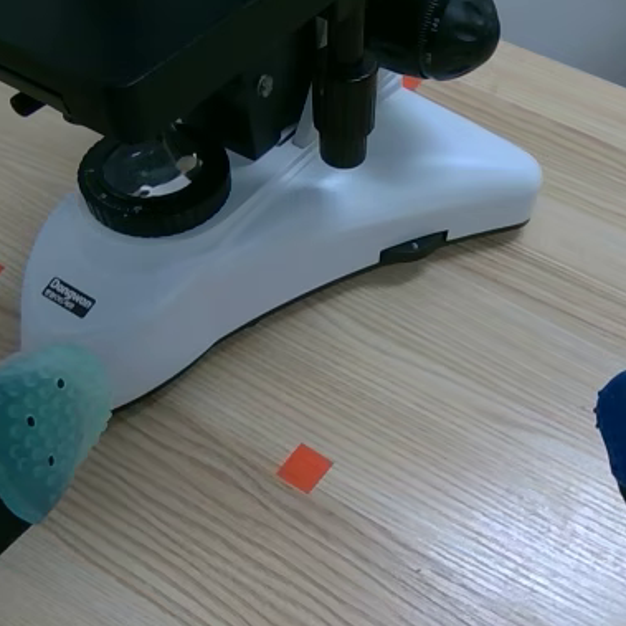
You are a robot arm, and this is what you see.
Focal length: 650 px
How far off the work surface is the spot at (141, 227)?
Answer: approximately 3.1 in
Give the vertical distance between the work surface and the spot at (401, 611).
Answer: approximately 0.0 in
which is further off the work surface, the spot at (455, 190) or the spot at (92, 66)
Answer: the spot at (92, 66)
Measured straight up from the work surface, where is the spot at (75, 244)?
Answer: approximately 2.5 in
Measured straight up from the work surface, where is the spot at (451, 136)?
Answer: approximately 2.0 in
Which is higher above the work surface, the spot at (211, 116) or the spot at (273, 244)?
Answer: the spot at (211, 116)
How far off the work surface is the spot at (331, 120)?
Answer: approximately 4.0 in
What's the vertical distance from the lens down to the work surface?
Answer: approximately 11.2 in
